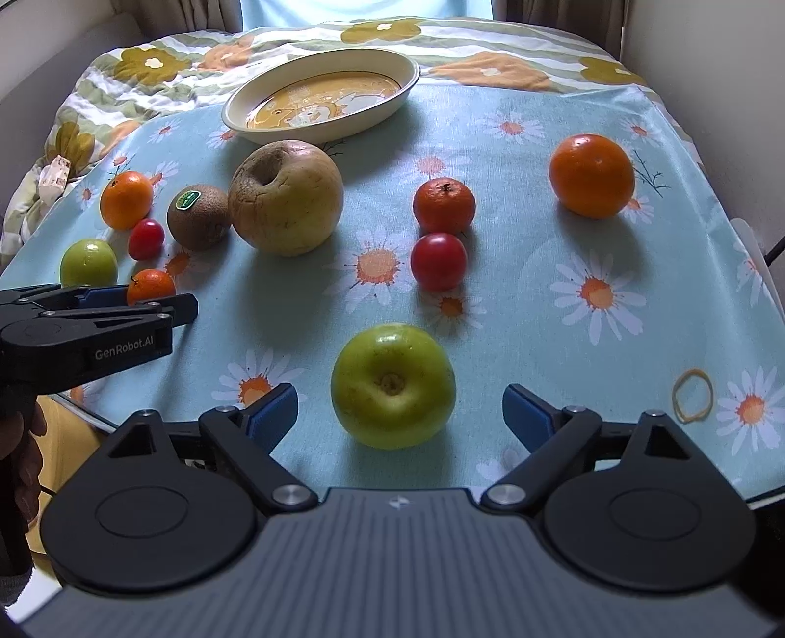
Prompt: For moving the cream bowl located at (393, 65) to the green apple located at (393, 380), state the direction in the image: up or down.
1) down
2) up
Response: 1

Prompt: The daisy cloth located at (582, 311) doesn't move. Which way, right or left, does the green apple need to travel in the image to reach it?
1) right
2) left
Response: 1

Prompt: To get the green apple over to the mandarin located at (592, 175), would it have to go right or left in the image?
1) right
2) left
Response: 1

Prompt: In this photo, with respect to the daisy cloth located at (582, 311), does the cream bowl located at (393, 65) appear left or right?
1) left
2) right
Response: 1

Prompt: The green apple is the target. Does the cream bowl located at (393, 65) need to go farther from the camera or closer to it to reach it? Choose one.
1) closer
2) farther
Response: 1

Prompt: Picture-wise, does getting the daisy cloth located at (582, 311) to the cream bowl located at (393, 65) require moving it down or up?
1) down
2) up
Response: 2

